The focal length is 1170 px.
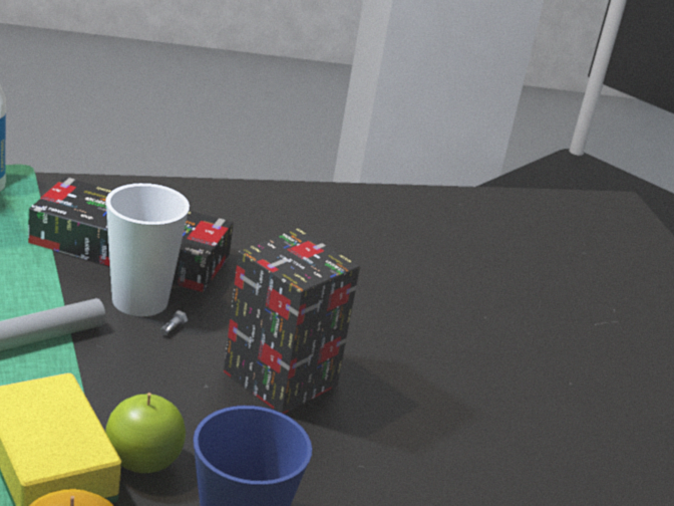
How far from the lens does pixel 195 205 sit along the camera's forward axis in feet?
4.230

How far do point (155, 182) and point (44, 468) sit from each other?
537 mm

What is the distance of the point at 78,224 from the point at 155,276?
0.124 m

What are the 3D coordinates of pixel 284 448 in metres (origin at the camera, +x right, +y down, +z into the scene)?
(-0.039, 0.146, 0.879)

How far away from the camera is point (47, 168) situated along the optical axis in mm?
2891

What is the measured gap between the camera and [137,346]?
1050mm

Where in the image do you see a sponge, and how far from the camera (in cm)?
(47, 440), 86.5 cm

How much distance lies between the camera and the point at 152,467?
2.915 feet

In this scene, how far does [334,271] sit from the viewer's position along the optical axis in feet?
3.179

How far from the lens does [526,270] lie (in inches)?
50.25

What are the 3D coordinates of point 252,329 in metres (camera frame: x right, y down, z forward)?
(-0.072, 0.065, 0.992)

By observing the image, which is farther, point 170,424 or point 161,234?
point 161,234

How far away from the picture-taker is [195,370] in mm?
1032

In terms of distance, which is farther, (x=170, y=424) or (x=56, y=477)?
(x=170, y=424)

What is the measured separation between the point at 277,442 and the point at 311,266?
160 mm

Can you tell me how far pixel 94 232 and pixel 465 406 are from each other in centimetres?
39.5

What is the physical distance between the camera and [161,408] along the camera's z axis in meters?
0.894

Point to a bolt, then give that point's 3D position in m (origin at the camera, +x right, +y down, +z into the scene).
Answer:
(174, 322), at (-0.150, 0.064, 1.074)

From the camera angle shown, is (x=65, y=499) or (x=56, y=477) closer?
(x=65, y=499)
